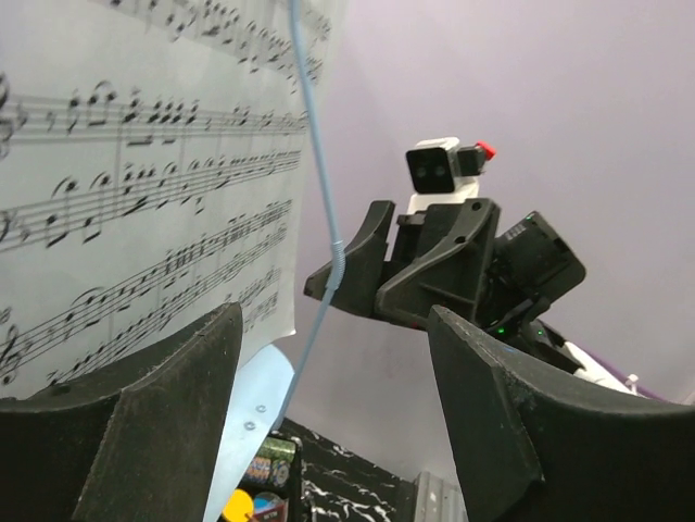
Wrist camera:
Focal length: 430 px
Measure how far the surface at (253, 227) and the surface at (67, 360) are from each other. 102 mm.
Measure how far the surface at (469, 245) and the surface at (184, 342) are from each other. 231 mm.
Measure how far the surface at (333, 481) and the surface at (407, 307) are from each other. 594 mm.
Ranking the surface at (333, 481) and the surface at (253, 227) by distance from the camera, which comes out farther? The surface at (333, 481).
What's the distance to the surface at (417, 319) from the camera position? 273 mm.
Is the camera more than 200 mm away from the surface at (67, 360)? No.
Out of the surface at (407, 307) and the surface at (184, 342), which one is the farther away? The surface at (407, 307).
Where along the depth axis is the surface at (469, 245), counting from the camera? 293 mm.
